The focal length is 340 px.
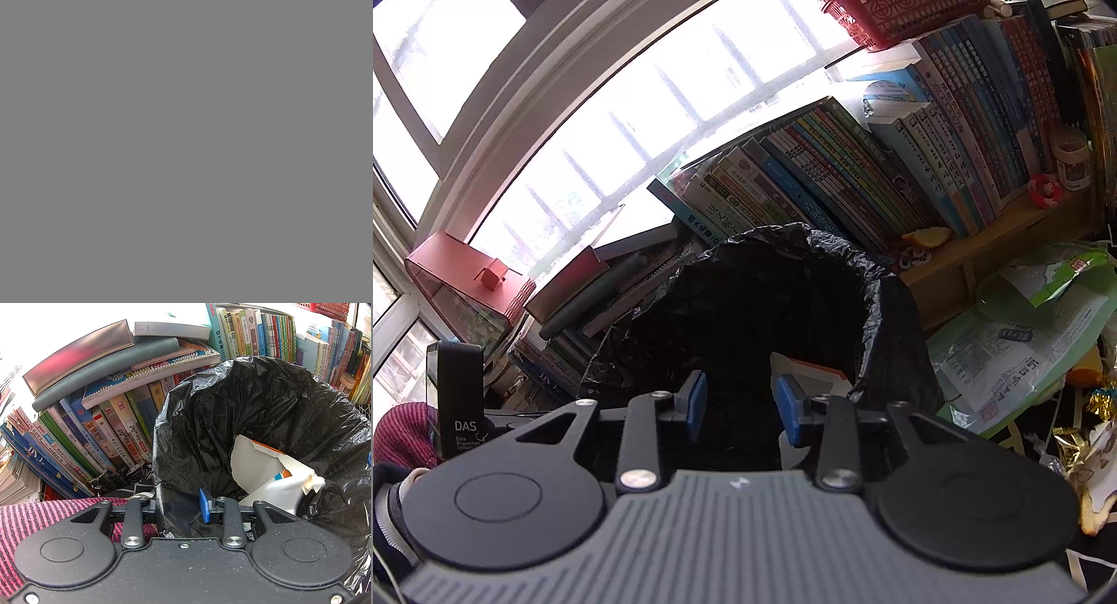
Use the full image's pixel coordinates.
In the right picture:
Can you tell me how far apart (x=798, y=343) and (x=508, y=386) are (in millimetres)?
477

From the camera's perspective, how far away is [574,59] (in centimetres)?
36.8

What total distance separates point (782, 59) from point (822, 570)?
60.8 cm

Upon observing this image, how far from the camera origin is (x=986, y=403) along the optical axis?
0.26m

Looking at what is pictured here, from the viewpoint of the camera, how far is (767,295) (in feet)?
1.11

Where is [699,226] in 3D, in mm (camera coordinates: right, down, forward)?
(-46, -75, 372)

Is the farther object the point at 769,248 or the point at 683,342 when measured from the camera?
the point at 683,342

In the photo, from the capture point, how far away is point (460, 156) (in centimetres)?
41.0

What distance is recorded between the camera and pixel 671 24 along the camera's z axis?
1.188ft

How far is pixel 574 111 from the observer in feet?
1.43

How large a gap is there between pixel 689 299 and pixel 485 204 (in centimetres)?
48.1

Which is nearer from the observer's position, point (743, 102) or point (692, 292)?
point (692, 292)

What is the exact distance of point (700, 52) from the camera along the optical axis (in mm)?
462

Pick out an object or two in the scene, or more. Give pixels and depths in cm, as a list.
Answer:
- torn carton (815, 372): 34.1 cm
- wooden shelf (991, 241): 31.8 cm
- green-and-white printed wrapper (1024, 334): 27.0 cm

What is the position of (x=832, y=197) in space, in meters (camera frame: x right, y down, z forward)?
(0.106, -0.113, 0.380)

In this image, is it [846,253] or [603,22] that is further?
[603,22]

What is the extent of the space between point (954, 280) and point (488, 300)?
26.16 inches

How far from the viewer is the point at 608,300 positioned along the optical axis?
1.380 ft
